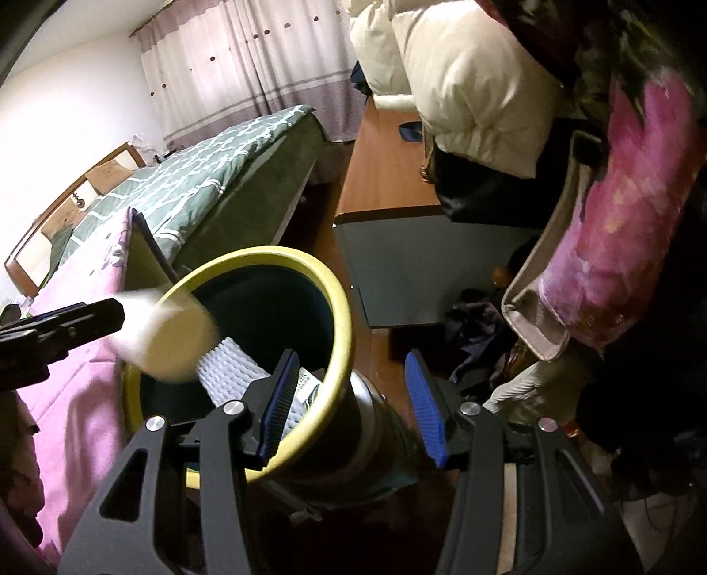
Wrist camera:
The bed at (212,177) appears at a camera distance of 869 millimeters.
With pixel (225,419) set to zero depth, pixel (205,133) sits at 2406 millimeters.
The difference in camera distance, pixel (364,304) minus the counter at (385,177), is 110 millimeters.
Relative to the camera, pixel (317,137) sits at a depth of 1748 millimeters.
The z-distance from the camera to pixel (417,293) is 650 millimeters.
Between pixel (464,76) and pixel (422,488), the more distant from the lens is pixel (422,488).
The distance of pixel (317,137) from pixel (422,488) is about 2070 millimeters.
